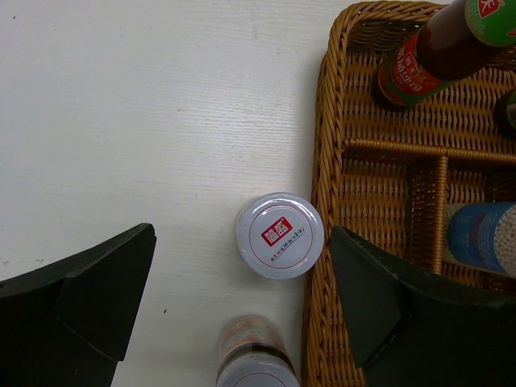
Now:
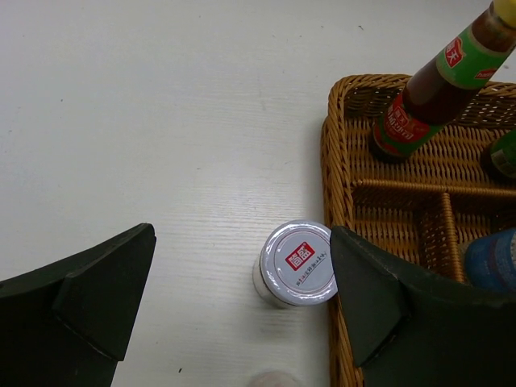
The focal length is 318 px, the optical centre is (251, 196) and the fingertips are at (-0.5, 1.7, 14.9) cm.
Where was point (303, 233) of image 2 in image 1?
[282, 207]
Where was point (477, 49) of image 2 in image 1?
out of view
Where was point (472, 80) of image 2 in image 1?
[503, 36]
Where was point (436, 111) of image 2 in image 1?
[452, 67]
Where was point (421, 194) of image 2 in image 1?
[418, 155]
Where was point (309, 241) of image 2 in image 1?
[287, 216]
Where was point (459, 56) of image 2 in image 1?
[496, 4]
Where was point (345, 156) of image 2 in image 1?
[340, 107]
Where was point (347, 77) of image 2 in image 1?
[356, 5]
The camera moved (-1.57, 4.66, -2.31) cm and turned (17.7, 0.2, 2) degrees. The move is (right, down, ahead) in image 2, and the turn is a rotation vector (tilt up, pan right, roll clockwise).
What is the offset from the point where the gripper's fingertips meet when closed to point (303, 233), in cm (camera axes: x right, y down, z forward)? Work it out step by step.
Same point in image 1: (282, 207)
Lens distortion: small
Without the rotation = (282, 207) rotated by (-17.7, -0.2, -2) degrees = (285, 309)
Shift in y = 309 - 233 = 76 px
Pixels from centre = 309 - 196 = 113 px
Depth = (focal length * move down - pixels from centre * move ahead) / shift = (318 * 4.66 - 113 * (-2.31)) / 76 = (1481.88 - (-261.03)) / 76 = 1742.91 / 76 = 22.9 cm
Right of the camera = (x - centre x) * depth / focal length = (303 - 251) * 22.9 / 318 = 3.7 cm
Down from the camera = (y - centre y) * depth / focal length = (233 - 196) * 22.9 / 318 = 2.7 cm
Offset = (right, down, depth) - fingertips = (3.7, 2.7, 22.9) - (-0.5, 1.7, 14.9) = (4.2, 1.0, 8.0) cm
Is that point where the fingertips would close? no
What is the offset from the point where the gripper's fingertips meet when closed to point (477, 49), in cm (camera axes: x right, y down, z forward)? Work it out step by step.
Same point in image 1: out of view, so can't triangulate
Depth ~ 21.4 cm
Right of the camera ~ 15.4 cm
Down from the camera ~ -10.1 cm
Offset = (right, down, depth) - fingertips = (15.4, -10.1, 21.4) - (-0.5, 1.7, 14.9) = (15.9, -11.8, 6.5) cm
Is that point where the fingertips would close? no
